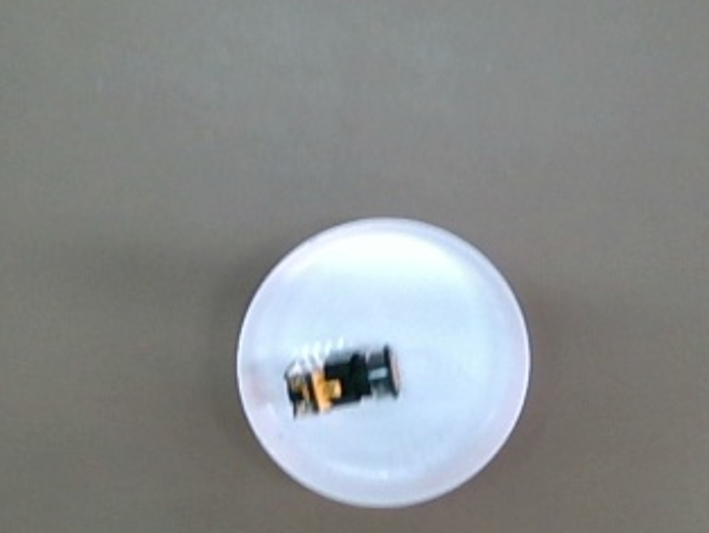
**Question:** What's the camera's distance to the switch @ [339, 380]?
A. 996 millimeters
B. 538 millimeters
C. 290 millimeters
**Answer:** B

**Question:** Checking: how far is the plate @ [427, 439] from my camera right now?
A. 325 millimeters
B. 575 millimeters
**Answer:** B

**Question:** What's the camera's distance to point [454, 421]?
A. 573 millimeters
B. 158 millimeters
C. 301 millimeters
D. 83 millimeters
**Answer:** A

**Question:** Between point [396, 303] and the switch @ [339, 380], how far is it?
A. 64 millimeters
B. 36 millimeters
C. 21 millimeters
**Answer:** A

